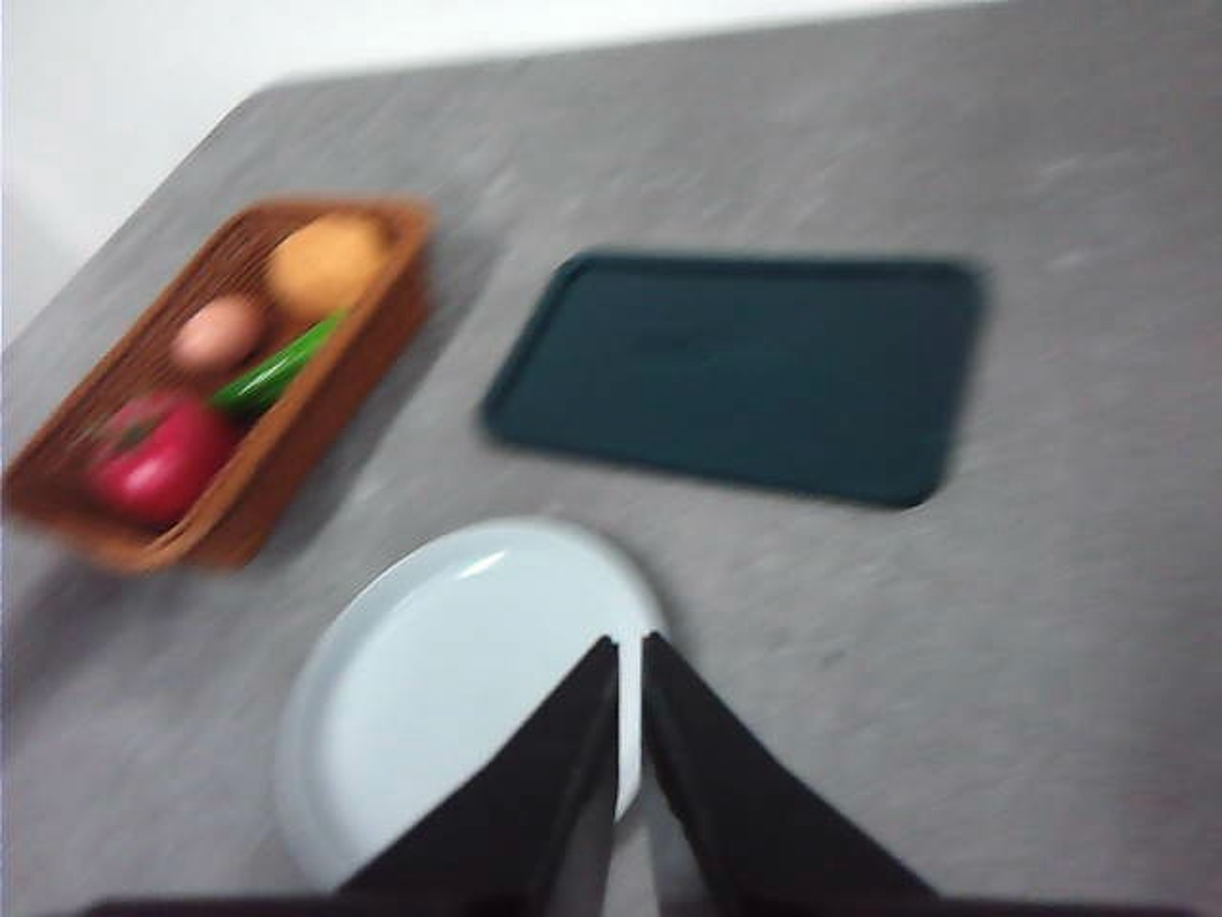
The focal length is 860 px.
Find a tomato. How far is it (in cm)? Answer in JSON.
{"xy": [163, 447], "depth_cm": 49.8}
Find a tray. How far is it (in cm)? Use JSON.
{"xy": [226, 526], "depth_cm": 48.0}
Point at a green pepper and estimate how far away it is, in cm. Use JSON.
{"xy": [256, 390], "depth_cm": 55.3}
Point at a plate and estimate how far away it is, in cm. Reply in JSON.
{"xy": [440, 660], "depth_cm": 42.3}
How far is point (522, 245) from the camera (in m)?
0.62
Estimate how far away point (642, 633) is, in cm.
39.2
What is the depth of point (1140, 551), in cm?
35.1
